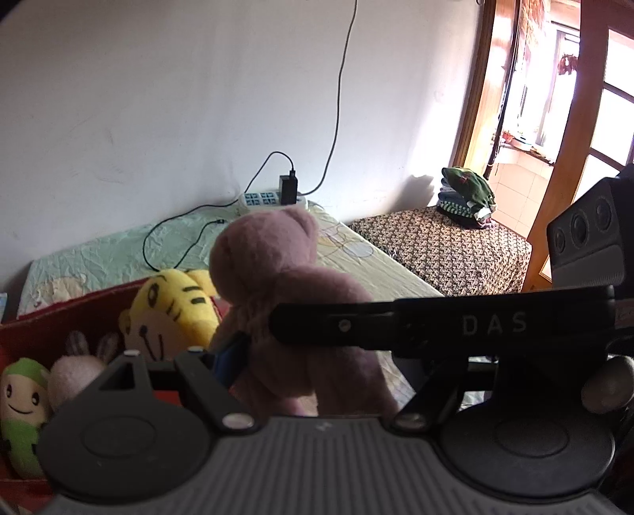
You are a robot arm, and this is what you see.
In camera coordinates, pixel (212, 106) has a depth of 571 mm.
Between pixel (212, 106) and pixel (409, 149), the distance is 788 mm.
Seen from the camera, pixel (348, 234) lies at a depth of 672 mm.
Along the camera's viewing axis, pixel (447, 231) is 1067 mm out.
